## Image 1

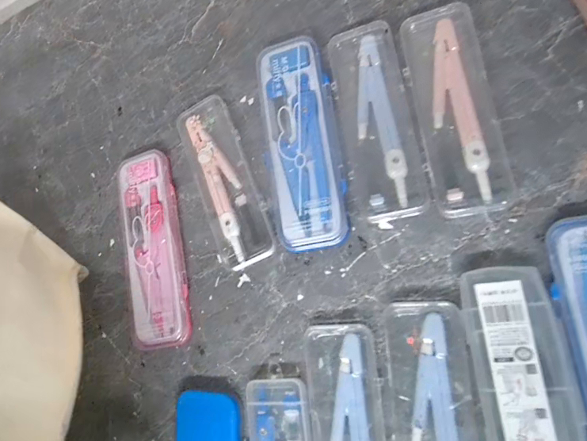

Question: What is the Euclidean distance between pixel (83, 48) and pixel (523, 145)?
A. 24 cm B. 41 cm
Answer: B

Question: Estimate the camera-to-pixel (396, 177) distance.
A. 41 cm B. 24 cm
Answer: A

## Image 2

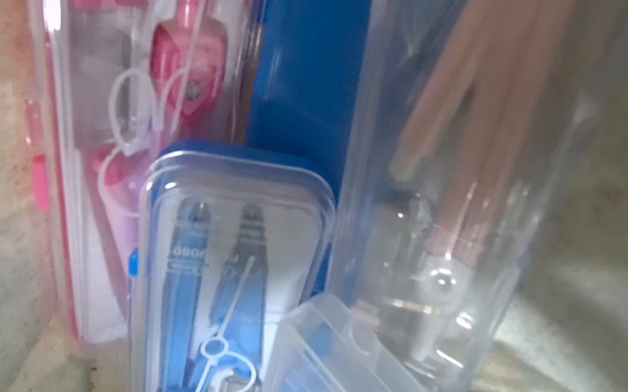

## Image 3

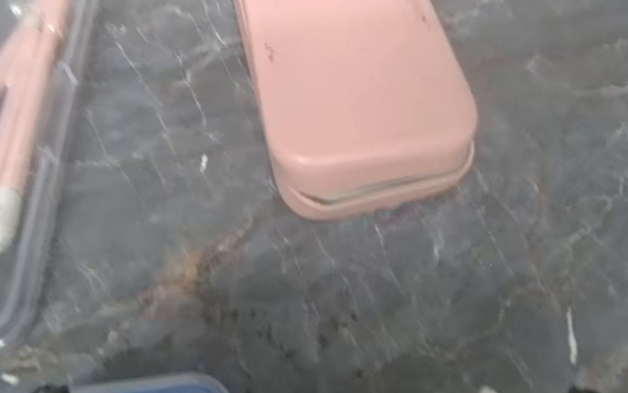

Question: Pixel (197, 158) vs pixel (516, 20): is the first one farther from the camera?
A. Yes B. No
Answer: B

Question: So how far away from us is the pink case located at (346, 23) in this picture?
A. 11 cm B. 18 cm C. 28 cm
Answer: B

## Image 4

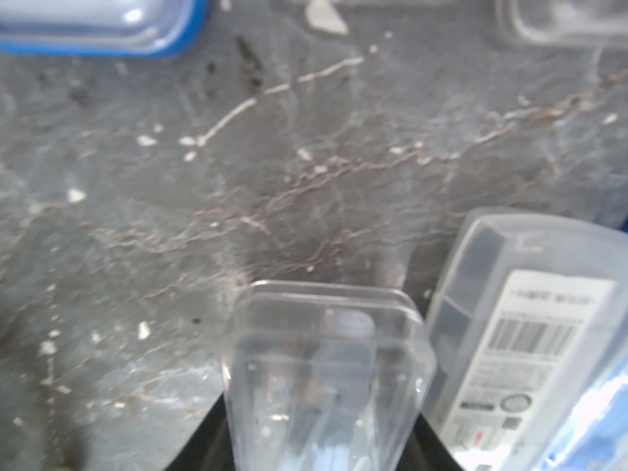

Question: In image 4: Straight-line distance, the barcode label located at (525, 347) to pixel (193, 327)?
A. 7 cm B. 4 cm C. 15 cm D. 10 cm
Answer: D

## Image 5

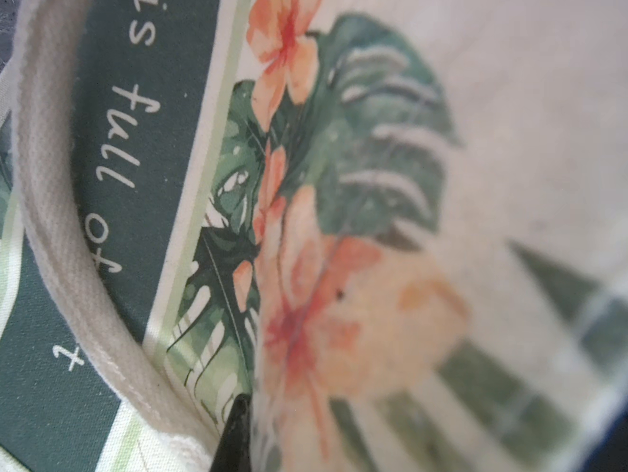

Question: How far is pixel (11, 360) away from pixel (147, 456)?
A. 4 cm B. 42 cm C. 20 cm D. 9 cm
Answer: D

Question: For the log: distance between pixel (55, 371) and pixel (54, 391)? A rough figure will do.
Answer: 1 cm

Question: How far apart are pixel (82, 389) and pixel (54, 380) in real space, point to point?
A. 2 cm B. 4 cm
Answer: A

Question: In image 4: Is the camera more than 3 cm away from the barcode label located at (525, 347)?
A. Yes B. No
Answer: A

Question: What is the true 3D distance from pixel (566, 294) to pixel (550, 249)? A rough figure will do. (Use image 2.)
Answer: 1 cm

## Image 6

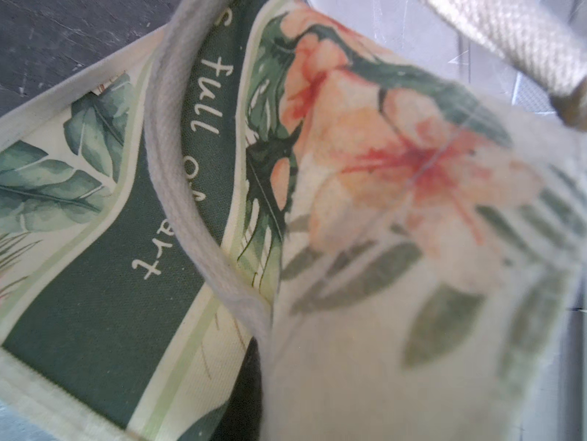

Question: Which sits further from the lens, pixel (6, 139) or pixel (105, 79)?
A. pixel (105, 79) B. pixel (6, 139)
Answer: A

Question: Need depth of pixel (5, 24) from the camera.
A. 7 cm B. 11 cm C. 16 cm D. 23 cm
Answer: C

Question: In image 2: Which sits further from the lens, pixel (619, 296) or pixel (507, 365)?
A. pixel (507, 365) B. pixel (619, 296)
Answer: A

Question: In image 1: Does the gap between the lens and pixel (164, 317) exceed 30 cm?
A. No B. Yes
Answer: B

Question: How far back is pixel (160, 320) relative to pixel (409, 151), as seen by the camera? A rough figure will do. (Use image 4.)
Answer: 2 cm

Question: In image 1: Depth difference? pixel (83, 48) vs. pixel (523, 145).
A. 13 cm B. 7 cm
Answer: A

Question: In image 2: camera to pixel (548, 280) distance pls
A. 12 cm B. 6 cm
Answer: A

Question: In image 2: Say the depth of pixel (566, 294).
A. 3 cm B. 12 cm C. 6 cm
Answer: B

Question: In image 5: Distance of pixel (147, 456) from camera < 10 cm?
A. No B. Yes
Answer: A

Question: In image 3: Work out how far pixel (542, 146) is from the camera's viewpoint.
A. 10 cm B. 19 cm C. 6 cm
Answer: B

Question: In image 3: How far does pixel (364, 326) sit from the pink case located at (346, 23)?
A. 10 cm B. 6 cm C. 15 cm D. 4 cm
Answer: A

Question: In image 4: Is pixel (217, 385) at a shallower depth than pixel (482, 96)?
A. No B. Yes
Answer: A

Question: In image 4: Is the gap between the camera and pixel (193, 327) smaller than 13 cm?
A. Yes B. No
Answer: A

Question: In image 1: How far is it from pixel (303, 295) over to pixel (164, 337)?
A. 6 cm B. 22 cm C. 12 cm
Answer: C

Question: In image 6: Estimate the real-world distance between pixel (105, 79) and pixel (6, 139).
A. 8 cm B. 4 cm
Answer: A

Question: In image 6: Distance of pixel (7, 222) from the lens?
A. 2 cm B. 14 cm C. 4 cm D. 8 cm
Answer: B

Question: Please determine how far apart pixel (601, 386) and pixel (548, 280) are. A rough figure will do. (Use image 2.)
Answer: 3 cm

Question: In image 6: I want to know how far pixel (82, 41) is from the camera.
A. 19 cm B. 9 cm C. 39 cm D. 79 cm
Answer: A

